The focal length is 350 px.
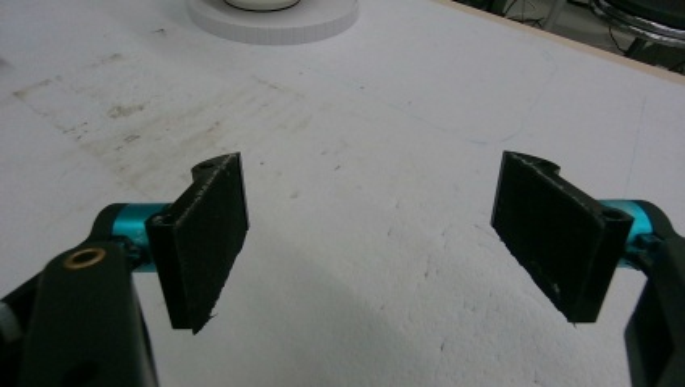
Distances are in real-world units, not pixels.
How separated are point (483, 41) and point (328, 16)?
0.149m

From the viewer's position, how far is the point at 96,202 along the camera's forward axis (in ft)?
0.584

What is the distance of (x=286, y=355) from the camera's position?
0.450 feet

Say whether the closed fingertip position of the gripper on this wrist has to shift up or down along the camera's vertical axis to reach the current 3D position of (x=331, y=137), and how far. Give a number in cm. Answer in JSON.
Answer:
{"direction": "up", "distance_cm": 4.2}

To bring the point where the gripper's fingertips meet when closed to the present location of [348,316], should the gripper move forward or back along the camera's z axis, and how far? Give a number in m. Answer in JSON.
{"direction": "forward", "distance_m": 0.037}

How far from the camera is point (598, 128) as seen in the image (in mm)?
254

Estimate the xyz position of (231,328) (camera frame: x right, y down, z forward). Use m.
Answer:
(-0.045, 0.055, 0.143)

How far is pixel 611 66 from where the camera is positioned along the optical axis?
0.317 meters

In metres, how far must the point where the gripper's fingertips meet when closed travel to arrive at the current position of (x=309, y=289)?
0.062

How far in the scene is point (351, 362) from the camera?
13.8 centimetres

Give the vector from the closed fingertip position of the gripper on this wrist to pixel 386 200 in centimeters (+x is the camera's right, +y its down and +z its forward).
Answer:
(1.6, -0.2, 8.1)

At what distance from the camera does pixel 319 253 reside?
0.168 meters

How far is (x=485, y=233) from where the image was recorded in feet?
0.602

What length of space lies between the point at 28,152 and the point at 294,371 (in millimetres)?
195

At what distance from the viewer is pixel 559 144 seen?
23.7 cm

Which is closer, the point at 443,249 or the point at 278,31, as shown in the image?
the point at 443,249

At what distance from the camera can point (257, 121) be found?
0.754ft

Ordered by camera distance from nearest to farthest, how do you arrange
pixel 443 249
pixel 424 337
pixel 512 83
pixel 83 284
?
pixel 83 284, pixel 424 337, pixel 443 249, pixel 512 83

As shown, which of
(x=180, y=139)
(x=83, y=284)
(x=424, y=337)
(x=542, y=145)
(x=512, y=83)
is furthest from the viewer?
(x=512, y=83)

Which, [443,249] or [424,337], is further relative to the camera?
[443,249]

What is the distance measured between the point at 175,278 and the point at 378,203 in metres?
0.131

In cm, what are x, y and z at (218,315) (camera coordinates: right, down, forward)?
(-5.1, 5.1, 14.5)

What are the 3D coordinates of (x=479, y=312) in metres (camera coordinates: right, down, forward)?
(0.061, 0.053, 0.155)

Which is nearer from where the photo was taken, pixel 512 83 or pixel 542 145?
pixel 542 145

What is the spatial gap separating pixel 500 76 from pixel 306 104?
167mm

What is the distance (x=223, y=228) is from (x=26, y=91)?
242mm

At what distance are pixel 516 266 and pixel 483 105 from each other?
0.450 feet
